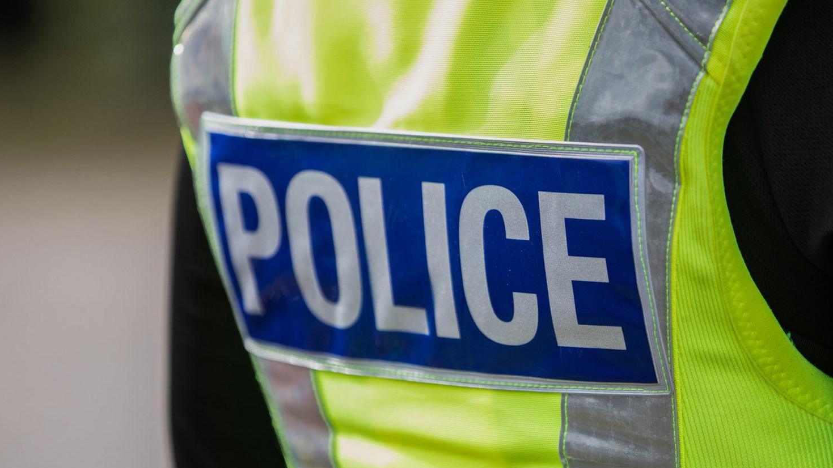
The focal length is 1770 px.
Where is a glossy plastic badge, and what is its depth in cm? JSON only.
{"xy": [435, 256], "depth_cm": 80.2}
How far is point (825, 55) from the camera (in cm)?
71.5
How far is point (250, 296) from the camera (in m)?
0.882
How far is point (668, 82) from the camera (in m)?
0.739
